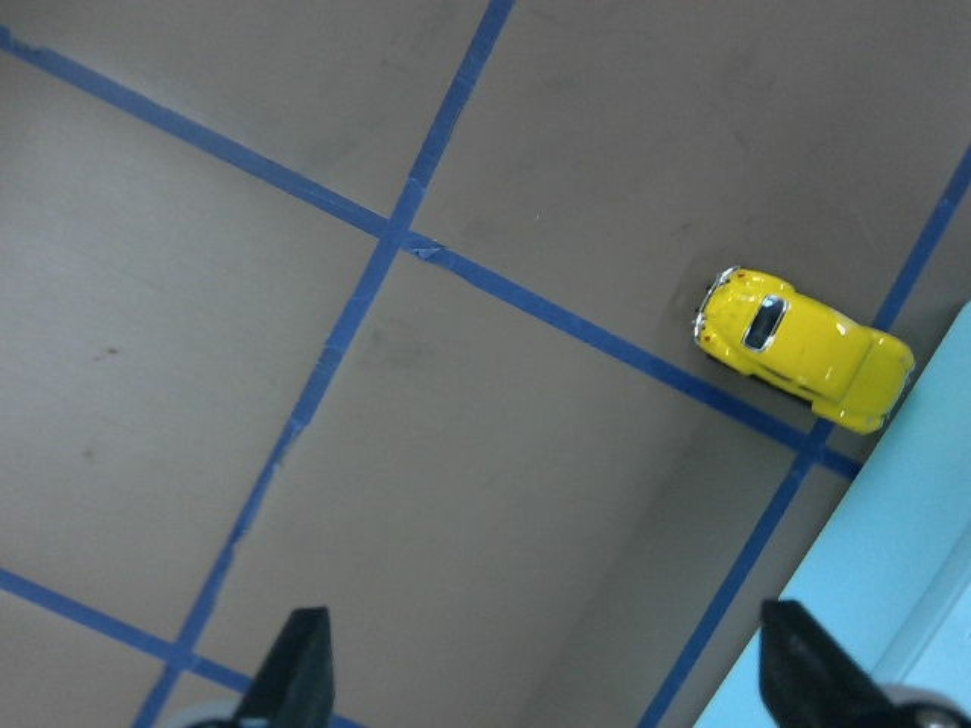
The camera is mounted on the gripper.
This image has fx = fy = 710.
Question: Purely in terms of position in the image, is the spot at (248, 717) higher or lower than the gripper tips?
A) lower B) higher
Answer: A

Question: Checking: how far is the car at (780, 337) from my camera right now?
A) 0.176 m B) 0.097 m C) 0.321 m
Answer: C

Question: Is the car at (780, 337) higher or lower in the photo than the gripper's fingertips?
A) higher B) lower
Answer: A

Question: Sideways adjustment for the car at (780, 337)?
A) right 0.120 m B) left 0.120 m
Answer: A

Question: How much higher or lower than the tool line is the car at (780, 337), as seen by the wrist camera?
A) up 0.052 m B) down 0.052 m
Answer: A

